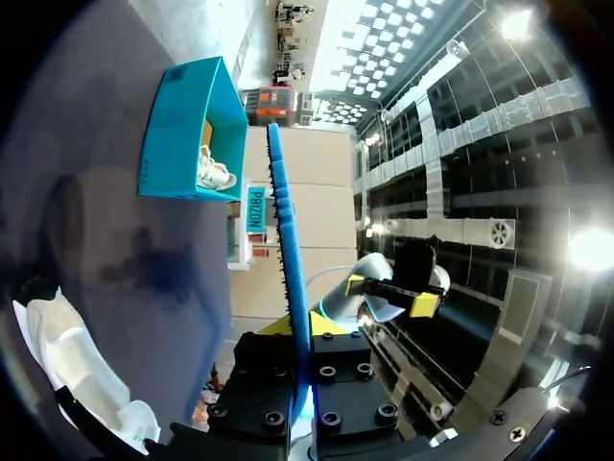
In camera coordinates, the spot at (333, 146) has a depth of 2.50 m.
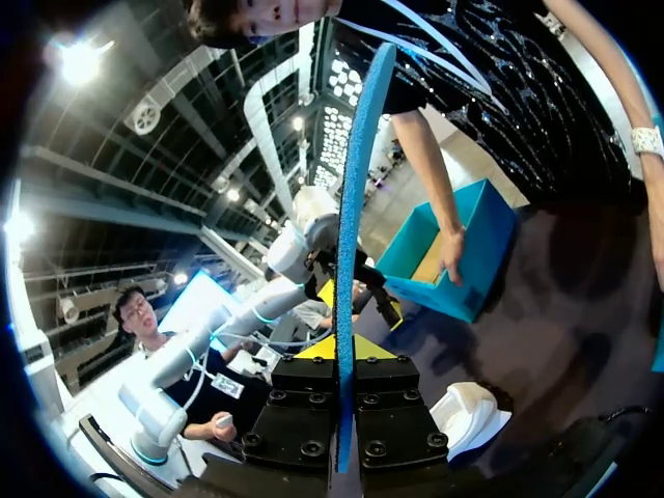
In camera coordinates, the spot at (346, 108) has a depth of 6.14 m.
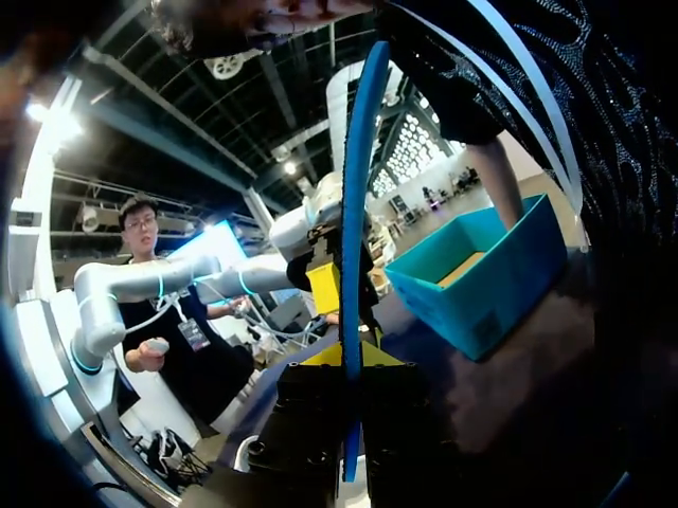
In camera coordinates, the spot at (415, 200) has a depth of 7.00 m.
